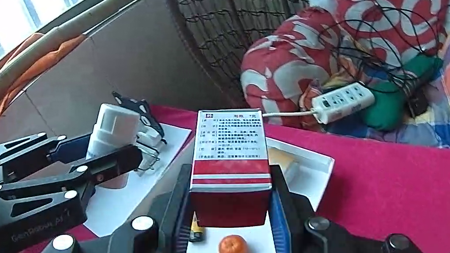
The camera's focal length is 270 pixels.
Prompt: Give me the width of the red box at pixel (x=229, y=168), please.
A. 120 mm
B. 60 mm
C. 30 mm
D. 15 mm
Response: C

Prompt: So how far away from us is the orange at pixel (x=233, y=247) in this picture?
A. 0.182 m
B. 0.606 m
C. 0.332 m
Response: C

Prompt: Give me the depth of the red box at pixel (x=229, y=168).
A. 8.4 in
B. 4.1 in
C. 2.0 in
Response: B

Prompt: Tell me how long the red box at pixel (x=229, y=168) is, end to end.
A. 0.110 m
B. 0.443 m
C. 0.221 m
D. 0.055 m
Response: D

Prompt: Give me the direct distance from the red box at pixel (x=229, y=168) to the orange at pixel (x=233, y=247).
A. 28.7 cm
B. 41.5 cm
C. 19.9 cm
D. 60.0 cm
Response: A

